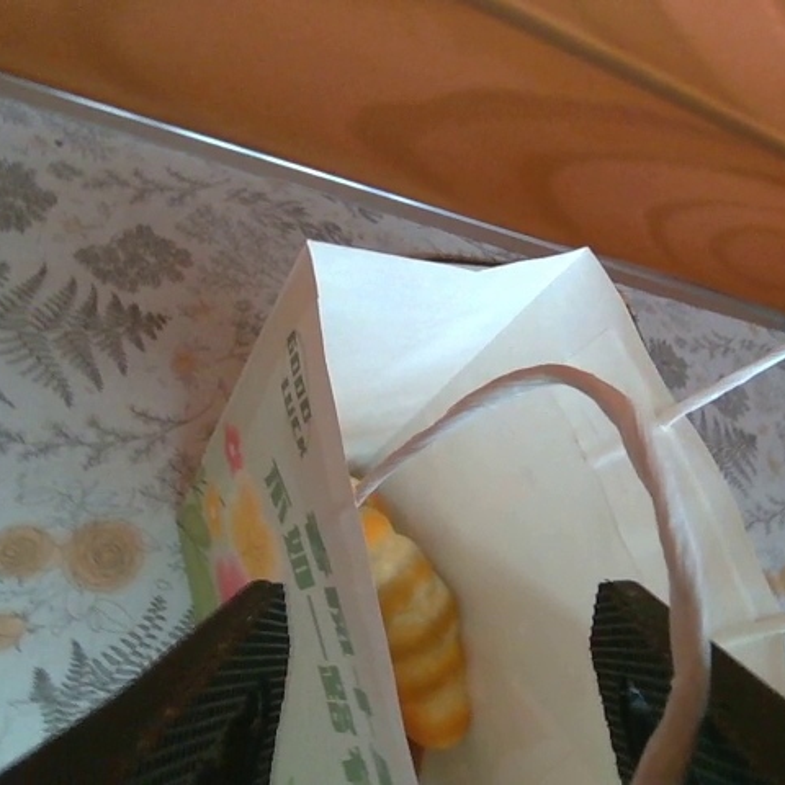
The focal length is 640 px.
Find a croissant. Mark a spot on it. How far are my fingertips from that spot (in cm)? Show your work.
Where the fingertips would meet: pixel (442, 610), depth ≈ 9.6 cm
Croissant: pixel (417, 628), depth ≈ 30.7 cm
Forward = object depth − fingertip depth = 30.7 − 9.6 = 21.1 cm
Right of the fingertips ≈ -0.8 cm
Down from the fingertips ≈ 8.2 cm
Distance = √(forward² + right² + down²) = √(21.1² + (-0.8)² + 8.2²) = 22.7 cm
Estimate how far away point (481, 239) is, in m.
0.636
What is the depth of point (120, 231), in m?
0.444
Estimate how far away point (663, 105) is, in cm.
56.8
